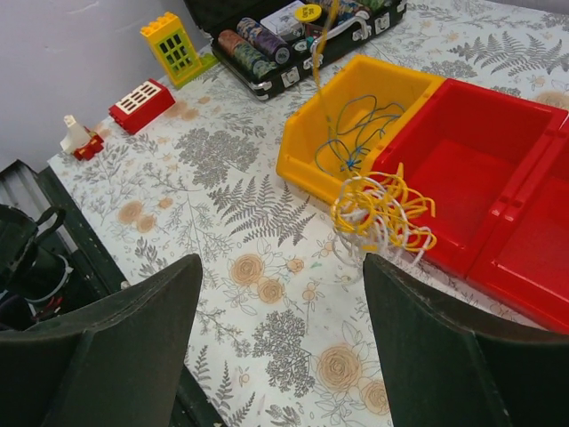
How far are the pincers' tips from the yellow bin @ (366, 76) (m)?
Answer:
0.371
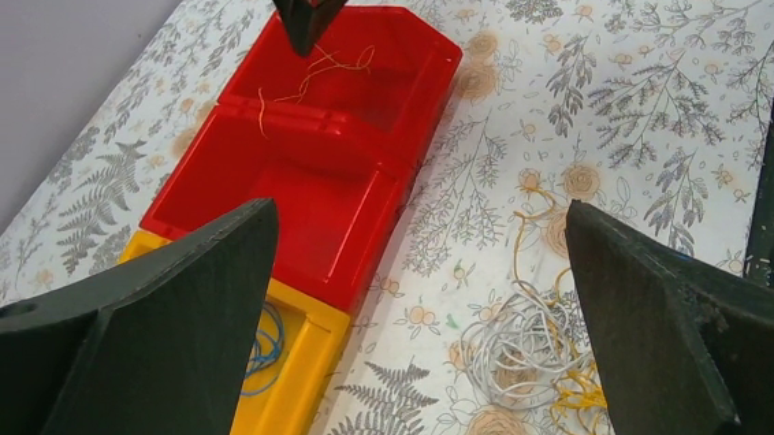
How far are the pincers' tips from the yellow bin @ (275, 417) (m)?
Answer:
0.265
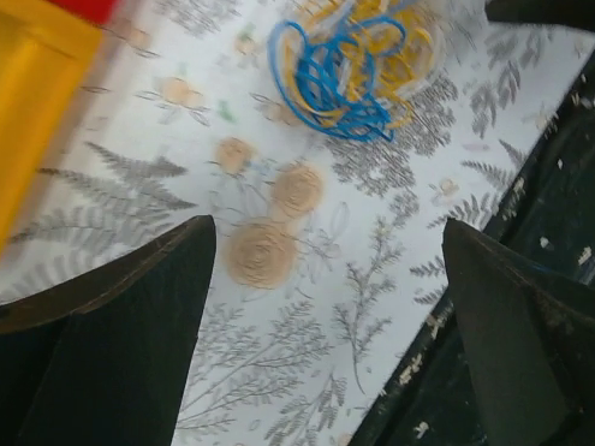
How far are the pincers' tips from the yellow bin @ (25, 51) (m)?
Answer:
0.137
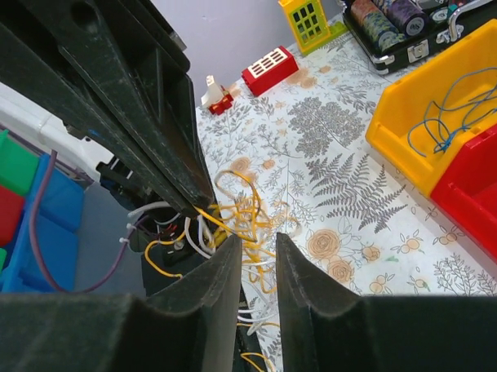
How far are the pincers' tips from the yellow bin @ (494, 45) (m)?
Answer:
0.384
